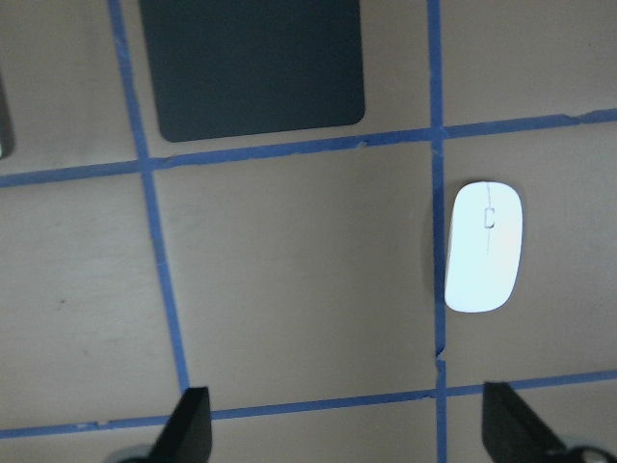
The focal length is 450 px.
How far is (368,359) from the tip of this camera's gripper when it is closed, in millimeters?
264

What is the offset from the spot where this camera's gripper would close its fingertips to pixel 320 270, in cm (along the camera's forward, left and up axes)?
(23.1, 0.3, 2.4)

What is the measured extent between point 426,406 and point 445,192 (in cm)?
20.7

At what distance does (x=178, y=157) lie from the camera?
1.192ft

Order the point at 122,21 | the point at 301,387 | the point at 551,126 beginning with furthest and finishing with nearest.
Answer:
1. the point at 301,387
2. the point at 551,126
3. the point at 122,21

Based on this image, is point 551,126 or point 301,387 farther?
point 301,387

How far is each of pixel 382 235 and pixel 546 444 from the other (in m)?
0.28

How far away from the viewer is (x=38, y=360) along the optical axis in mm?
410

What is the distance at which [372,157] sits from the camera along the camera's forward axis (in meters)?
0.37

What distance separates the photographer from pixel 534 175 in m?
0.37

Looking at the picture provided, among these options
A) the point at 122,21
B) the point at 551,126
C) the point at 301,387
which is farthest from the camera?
the point at 301,387

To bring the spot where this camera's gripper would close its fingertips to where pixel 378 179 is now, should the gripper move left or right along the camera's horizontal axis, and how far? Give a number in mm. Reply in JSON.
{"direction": "right", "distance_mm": 44}

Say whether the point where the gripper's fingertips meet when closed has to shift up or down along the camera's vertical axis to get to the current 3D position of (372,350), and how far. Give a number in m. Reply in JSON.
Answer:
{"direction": "down", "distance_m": 0.052}

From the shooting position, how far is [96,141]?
1.178 feet

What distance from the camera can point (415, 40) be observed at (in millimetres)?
343

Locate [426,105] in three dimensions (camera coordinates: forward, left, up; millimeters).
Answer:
(356, -92, 100)

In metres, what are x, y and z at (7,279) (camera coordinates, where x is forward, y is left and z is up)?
(0.389, 0.264, -0.042)

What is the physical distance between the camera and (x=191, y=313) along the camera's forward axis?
399mm

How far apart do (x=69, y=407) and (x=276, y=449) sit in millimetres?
200

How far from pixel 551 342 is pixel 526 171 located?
0.539 feet

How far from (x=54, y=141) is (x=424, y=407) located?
0.40 m

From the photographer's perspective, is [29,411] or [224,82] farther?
[29,411]

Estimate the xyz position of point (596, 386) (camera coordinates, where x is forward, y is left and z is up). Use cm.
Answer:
(42.6, -27.3, -14.8)

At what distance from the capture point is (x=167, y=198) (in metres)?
0.37

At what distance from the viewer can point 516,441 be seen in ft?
0.39

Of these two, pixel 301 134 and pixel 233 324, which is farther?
pixel 233 324

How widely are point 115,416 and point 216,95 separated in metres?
0.31
